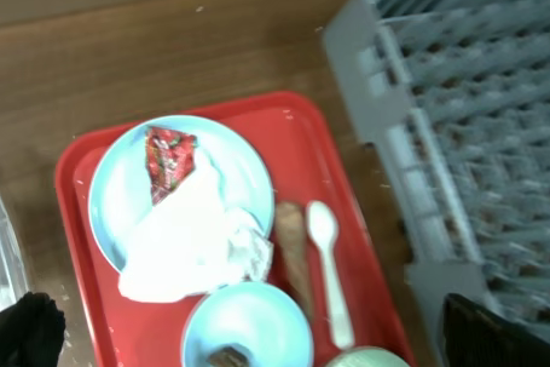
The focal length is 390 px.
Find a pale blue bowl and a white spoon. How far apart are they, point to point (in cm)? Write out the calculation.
Pale blue bowl: pixel (247, 317), depth ≈ 38.9 cm
White spoon: pixel (323, 223), depth ≈ 43.5 cm
Offset across the image ≈ 12.2 cm
Depth offset = 43.5 - 38.9 = 4.6 cm
Distance = √(offset across the image² + depth offset²) = √(12.2² + 4.6²) = 13.0 cm
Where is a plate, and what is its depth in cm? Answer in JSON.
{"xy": [119, 195], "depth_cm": 39.3}
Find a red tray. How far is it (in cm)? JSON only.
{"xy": [279, 122], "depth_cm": 45.9}
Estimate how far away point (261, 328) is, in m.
0.392
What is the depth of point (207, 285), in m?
0.375
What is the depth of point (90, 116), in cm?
41.9
